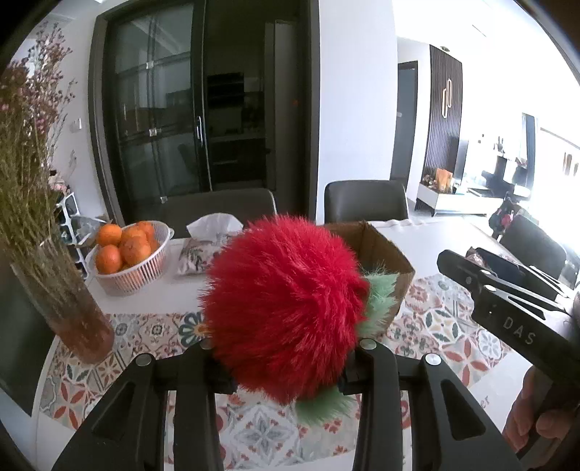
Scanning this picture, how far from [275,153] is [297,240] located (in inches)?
63.80

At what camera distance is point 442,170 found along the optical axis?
82.94 inches

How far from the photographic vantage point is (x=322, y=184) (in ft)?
4.865

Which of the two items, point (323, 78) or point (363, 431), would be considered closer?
point (363, 431)

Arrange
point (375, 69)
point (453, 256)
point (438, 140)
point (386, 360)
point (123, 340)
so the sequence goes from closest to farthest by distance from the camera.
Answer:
point (386, 360) → point (453, 256) → point (123, 340) → point (375, 69) → point (438, 140)

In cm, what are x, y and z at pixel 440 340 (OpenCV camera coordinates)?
(29.1, 17.8, 32.3)

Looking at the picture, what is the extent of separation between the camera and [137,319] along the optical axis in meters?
0.369

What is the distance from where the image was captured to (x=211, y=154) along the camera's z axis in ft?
4.471

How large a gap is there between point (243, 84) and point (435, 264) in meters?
1.545

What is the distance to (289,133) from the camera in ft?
4.826

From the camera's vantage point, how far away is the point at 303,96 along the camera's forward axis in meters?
1.275

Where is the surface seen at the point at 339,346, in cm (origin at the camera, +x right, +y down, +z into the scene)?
(1.8, 3.4, 6.9)

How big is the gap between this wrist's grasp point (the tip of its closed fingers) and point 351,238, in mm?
291

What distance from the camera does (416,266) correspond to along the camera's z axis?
0.512 meters

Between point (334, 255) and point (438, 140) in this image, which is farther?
point (438, 140)

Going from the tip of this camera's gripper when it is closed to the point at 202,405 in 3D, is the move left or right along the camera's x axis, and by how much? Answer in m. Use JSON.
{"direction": "left", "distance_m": 0.025}

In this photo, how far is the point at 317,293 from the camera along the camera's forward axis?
2.76 inches

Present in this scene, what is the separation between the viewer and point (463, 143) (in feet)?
7.063

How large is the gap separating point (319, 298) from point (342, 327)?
14 millimetres

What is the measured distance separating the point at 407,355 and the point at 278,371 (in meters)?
0.355

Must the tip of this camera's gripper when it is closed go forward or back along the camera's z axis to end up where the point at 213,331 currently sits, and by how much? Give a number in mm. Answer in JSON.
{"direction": "back", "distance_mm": 57}

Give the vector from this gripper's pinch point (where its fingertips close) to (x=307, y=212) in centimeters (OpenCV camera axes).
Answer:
(14.6, -28.6, 150.1)

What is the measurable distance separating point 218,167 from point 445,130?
2792 mm

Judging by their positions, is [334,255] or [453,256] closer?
[334,255]

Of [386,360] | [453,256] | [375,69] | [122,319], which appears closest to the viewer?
[386,360]

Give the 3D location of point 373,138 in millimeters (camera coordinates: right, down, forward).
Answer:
(604, -761, 1356)

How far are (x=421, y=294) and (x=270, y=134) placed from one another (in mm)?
1453
